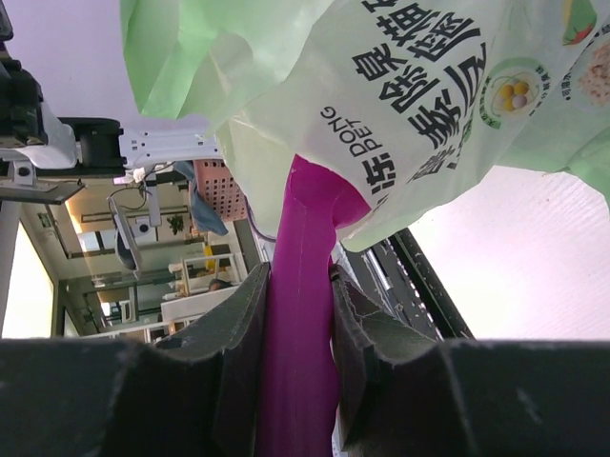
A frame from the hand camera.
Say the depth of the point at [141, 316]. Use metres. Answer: The point at [141, 316] sits about 4.934 metres away.
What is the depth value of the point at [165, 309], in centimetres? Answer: 358.0 centimetres or so.
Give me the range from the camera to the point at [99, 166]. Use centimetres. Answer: Looks like 56.6 centimetres.
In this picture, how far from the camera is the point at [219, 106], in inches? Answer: It's roughly 7.9 inches from the lens.
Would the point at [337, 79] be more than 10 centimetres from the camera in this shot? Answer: yes
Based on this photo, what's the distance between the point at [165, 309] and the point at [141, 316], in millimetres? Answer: About 1634 millimetres.
